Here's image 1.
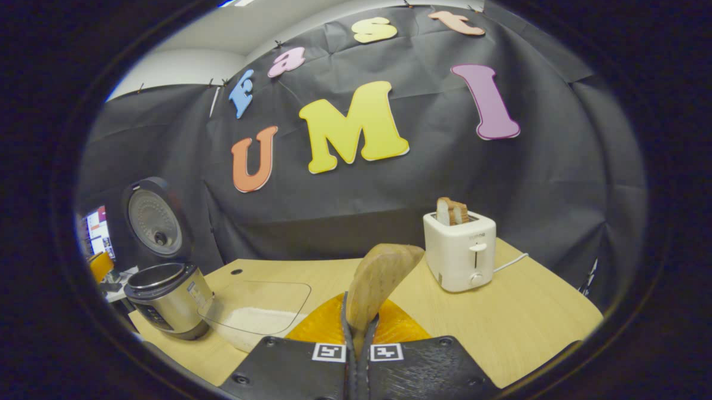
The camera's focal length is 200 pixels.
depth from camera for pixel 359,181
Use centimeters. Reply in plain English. Seen from the camera, pixel 359,181 lies at a depth of 61.1 cm.
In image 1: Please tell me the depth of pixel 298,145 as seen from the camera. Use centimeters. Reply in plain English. From where the picture was taken, pixel 298,145 is about 69.4 cm away.
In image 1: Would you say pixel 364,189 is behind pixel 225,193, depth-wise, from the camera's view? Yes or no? no
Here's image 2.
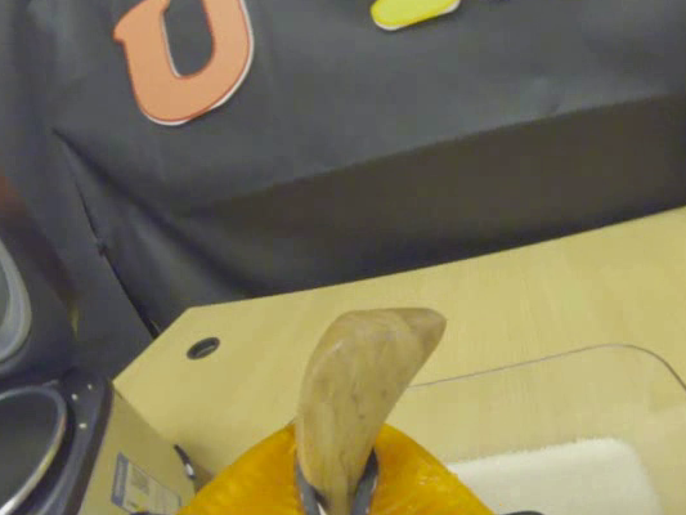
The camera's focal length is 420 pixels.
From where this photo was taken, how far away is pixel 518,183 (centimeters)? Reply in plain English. Pixel 518,183 lies at roughly 50.5 cm from the camera.
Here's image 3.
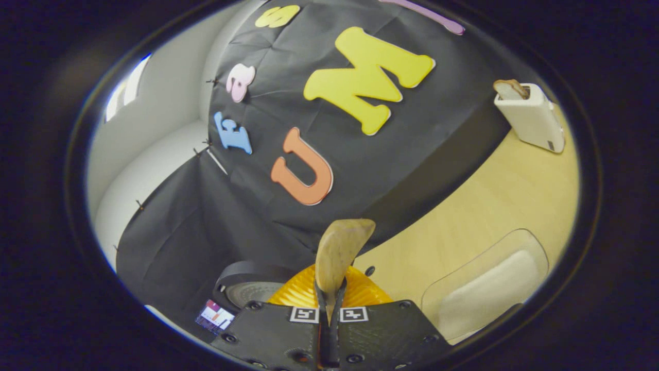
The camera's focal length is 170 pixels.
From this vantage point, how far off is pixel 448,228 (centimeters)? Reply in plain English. The picture puts pixel 448,228 at a depth of 40.0 cm.
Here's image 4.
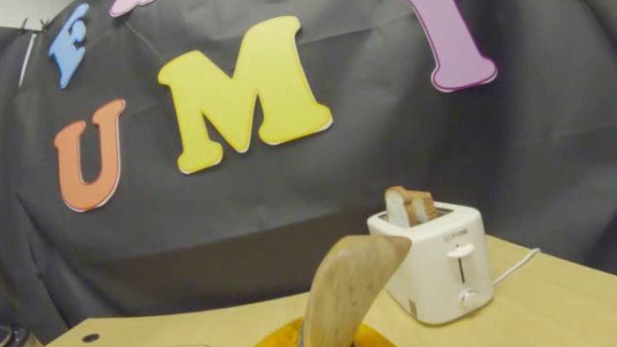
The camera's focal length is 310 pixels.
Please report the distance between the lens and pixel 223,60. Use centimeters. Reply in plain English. Pixel 223,60 lies at roughly 62.6 cm from the camera.
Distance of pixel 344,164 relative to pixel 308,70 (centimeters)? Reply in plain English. The estimated distance from pixel 344,164 to pixel 308,70 is 22.4 cm.
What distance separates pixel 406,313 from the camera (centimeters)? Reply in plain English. The estimated depth of pixel 406,313 from the camera is 40.5 cm.
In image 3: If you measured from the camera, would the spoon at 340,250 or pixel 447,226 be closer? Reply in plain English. The nearer to the camera, of the spoon at 340,250 and pixel 447,226, is the spoon at 340,250.
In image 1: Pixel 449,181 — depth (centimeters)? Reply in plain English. The range from the camera to pixel 449,181 is 51.7 cm.
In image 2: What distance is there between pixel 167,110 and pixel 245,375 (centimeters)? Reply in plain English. A straight line from pixel 167,110 to pixel 245,375 would be 52.0 cm long.
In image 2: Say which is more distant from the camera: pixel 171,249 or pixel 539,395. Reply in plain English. Looking at pixel 171,249 and pixel 539,395, the one further back is pixel 171,249.
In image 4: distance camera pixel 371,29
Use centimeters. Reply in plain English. From the look of it, pixel 371,29 is 55.6 cm from the camera.
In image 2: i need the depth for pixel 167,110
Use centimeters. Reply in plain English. Along the camera's viewing axis, pixel 167,110 is 64.6 cm out.
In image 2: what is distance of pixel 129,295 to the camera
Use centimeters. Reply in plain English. The z-distance from the camera to pixel 129,295 is 88.6 cm.
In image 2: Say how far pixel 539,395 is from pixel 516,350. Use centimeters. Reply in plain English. The direct distance between pixel 539,395 and pixel 516,350 works out to 6.7 cm.
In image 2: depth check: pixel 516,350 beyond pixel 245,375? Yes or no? no
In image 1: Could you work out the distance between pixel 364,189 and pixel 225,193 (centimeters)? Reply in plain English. In the real scene, pixel 364,189 and pixel 225,193 are separated by 71.8 cm, point to point.
